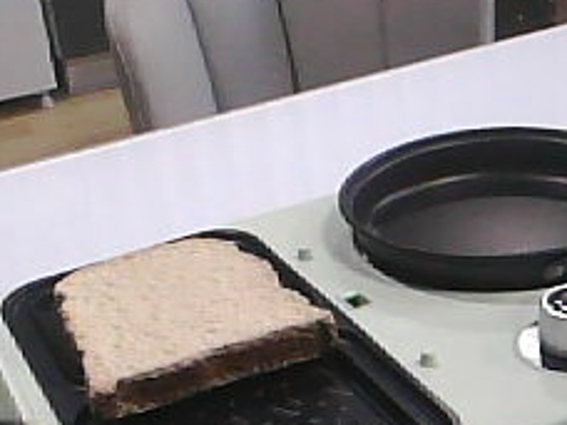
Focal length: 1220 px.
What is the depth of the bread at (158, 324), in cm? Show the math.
Actual size ~ 9.5 cm
Edge pixels: (80, 349), (284, 285)
Apparent size = sqrt((284 - 80)**2 + (349 - 285)**2) = 214 px
Distance from the camera = focal length * actual size / apparent size = 1220 * 9.5 / 214 = 54.2 cm
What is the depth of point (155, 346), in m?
0.52
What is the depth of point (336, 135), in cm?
94.0
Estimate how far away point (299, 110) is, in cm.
99.5
